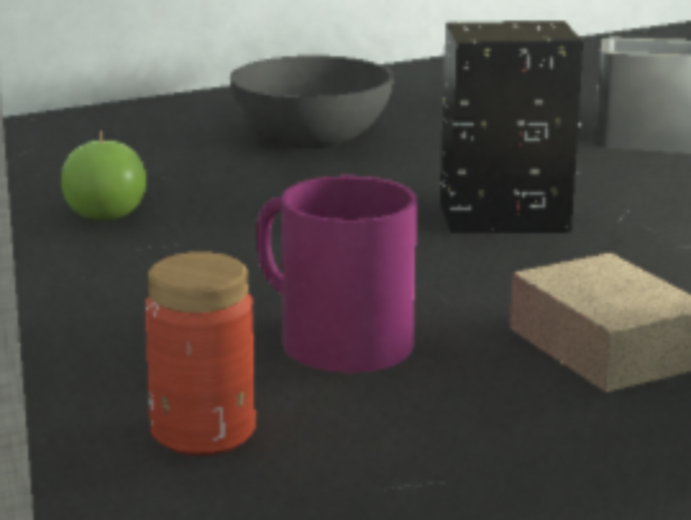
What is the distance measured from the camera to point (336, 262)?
34.67 inches

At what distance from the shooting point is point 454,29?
43.81 inches

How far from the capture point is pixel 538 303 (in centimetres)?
93.6

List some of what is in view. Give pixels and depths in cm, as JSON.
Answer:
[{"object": "box", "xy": [612, 321], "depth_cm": 88.7}, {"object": "bin", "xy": [656, 96], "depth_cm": 131.0}, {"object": "bowl", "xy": [310, 116], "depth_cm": 128.0}]

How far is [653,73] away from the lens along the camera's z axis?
4.273 feet

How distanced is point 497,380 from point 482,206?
0.825 feet

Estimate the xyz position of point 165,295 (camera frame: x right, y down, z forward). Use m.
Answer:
(-0.098, 0.020, 0.772)

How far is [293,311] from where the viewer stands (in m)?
0.913

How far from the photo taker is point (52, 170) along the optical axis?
1.271 meters

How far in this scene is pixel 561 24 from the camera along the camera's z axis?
112.7cm

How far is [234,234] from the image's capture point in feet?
3.699

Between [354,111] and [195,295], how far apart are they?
552 millimetres

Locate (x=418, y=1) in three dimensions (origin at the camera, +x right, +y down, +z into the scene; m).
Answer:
(0.083, -0.293, 1.619)
